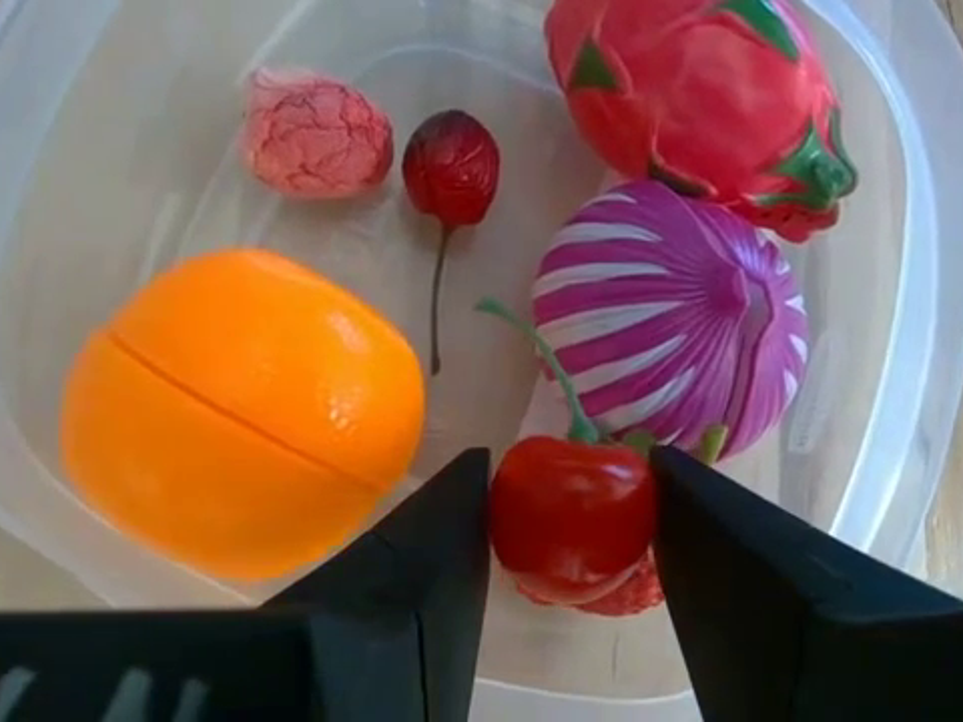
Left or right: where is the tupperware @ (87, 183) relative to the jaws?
left

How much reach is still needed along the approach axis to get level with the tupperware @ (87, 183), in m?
0.045 metres

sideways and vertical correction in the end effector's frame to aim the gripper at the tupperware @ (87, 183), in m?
left 0.101 metres and up 0.043 metres

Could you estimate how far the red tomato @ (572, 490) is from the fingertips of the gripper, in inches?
0.7 inches

